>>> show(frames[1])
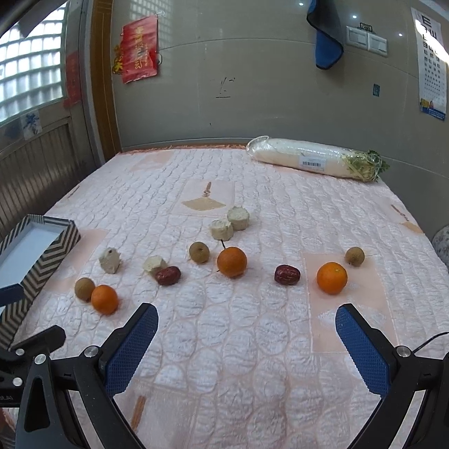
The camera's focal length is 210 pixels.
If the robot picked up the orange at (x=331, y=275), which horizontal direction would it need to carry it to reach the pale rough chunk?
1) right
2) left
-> 2
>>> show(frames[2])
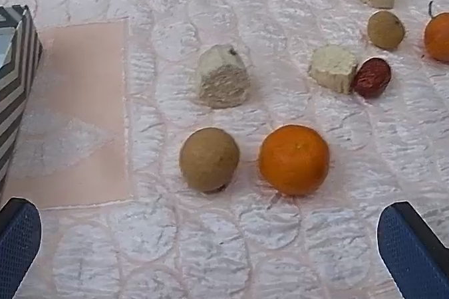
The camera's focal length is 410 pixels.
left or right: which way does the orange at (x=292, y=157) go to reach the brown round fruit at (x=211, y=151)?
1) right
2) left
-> 2
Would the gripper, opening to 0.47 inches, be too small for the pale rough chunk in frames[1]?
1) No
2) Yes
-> 2
